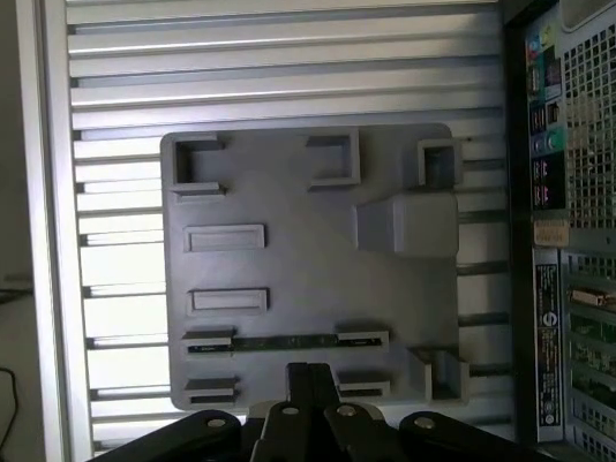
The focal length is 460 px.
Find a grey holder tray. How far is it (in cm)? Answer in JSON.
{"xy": [312, 241], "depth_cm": 33.6}
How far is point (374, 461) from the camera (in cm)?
8.4
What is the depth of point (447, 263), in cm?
34.0
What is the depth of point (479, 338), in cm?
34.7
